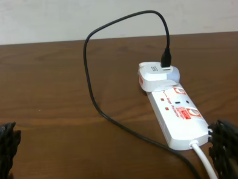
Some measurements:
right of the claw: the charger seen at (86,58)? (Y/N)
N.
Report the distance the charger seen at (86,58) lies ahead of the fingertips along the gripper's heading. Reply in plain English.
About 0.383 metres.
